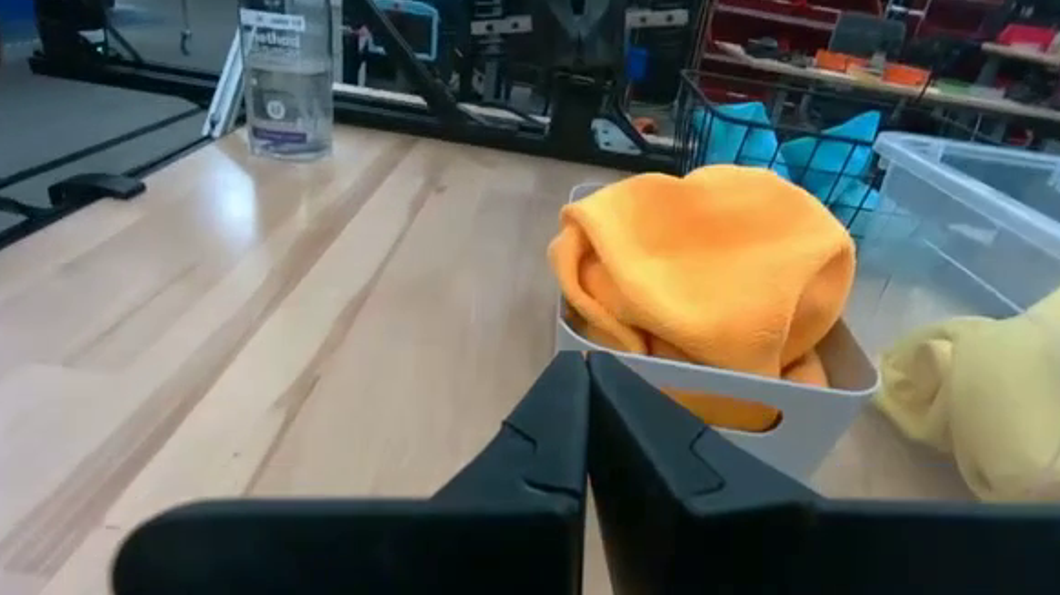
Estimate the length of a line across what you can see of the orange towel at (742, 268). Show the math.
Real span ≈ 13.8 cm
Edge pixels: (557, 235), (850, 288)
Span in pixels = √((850 − 557)² + (288 − 235)²) = 298 px
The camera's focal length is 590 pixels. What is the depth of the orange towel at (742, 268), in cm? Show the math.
Depth = focal length × real span ÷ span in pixels = 590 × 13.8 ÷ 298 = 27.3 cm
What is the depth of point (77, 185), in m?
0.446
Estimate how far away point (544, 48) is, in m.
0.463
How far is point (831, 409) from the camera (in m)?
0.229
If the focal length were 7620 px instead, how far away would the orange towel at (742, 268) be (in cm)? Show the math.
Depth = focal length × real span ÷ span in pixels = 7620 × 13.8 ÷ 298 = 352.9 cm
